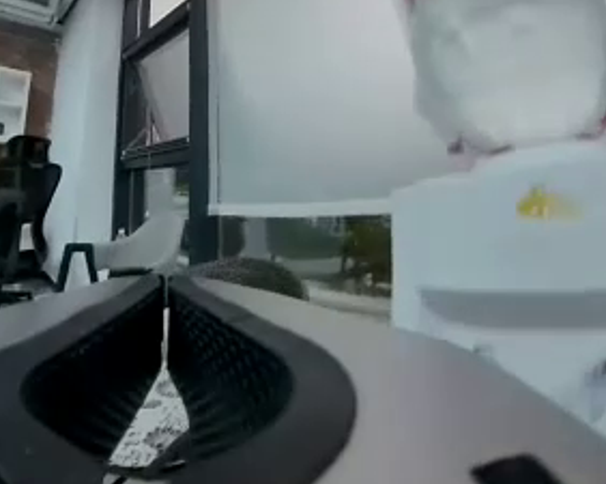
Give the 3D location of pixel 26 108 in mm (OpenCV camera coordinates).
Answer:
(-2173, -935, 1794)

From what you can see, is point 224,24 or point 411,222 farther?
point 224,24

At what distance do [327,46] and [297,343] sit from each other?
116.6 cm

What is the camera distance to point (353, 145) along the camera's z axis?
1054 millimetres

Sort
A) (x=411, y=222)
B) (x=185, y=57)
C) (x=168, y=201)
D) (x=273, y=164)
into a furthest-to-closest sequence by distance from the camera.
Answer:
(x=168, y=201)
(x=185, y=57)
(x=273, y=164)
(x=411, y=222)

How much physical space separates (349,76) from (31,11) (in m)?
2.67

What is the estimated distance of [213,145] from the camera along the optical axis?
4.522 ft

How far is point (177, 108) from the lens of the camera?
5.196 feet

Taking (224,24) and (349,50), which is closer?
(349,50)

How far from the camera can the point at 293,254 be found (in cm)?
134.8

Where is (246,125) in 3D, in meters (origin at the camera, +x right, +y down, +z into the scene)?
(-0.220, -0.474, 1.288)

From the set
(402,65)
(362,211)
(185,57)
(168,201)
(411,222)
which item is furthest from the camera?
(168,201)

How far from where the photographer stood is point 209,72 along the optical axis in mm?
1322

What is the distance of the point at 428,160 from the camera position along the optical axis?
94.1 centimetres

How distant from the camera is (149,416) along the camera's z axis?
0.59 metres

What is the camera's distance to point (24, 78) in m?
1.71

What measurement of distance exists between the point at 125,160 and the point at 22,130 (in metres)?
1.12

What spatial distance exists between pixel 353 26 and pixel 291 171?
0.55 meters

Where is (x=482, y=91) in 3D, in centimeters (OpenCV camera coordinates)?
(20.3, -14.2, 32.9)

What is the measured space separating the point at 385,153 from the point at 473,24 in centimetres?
70.7

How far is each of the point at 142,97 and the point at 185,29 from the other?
59.5cm

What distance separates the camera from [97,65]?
5.178 feet

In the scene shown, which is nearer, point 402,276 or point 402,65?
point 402,276
